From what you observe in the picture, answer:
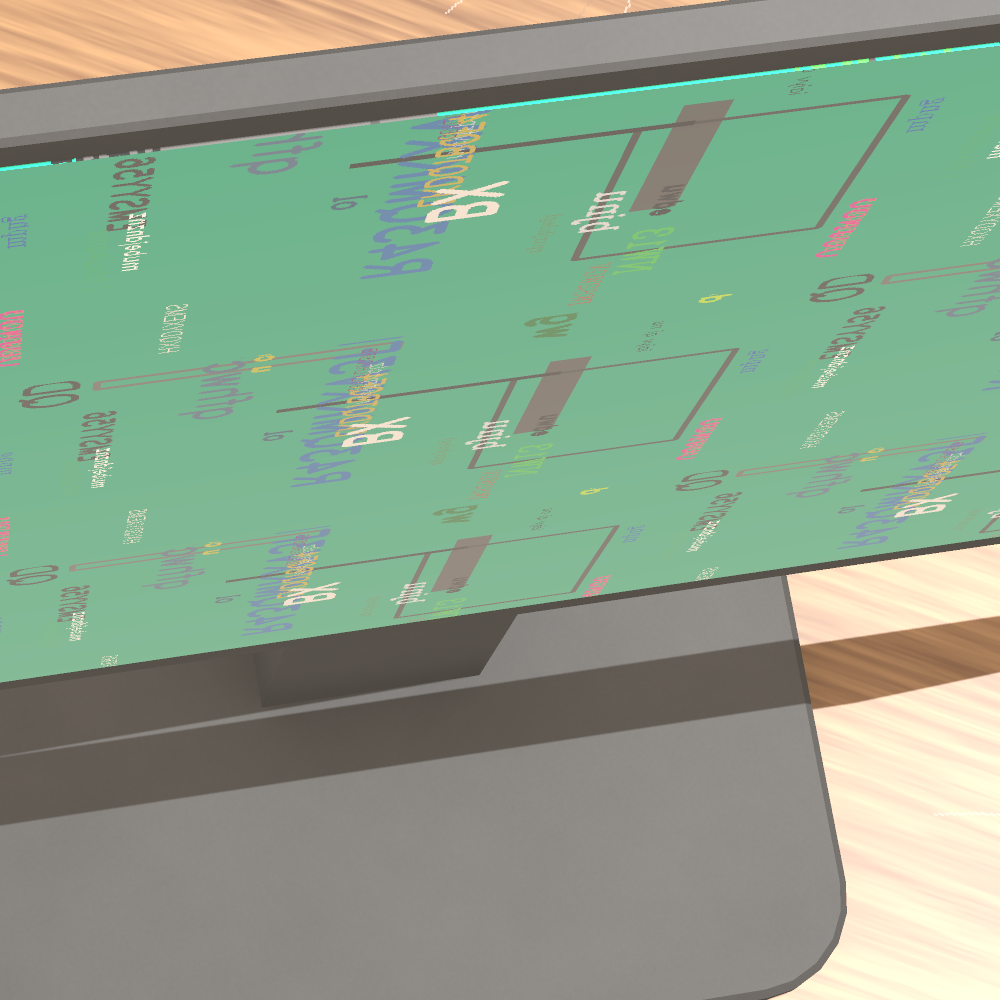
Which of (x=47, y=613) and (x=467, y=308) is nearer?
(x=467, y=308)

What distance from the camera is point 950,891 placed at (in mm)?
1050

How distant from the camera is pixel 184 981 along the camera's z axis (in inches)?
39.75

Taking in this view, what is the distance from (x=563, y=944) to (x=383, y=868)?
0.048 m

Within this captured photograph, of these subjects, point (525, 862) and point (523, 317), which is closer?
point (523, 317)

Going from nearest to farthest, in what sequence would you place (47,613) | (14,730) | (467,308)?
(467,308), (47,613), (14,730)

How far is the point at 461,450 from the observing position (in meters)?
0.753

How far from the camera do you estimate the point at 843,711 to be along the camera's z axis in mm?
1058

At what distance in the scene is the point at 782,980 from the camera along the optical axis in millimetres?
1029

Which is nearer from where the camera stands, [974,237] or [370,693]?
[974,237]

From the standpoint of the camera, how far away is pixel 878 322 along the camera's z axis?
2.342 feet

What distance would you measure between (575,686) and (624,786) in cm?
2.8

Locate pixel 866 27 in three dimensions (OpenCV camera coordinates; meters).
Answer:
(0.049, -0.064, 0.561)

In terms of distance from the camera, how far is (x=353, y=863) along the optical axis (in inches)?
40.24

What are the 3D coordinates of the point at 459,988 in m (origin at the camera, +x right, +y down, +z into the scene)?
(-0.010, 0.120, 1.018)

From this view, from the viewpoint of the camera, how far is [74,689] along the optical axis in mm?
1023

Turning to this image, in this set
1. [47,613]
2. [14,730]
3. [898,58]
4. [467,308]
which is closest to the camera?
[898,58]

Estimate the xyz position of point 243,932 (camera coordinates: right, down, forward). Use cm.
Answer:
(-6.3, 10.5, 101.4)

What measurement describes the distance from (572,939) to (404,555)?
21.8 centimetres

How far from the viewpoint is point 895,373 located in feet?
2.471

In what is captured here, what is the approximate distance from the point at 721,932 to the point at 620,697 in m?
0.064

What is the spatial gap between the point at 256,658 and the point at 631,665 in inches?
3.73

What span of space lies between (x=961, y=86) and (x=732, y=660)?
46.9 centimetres
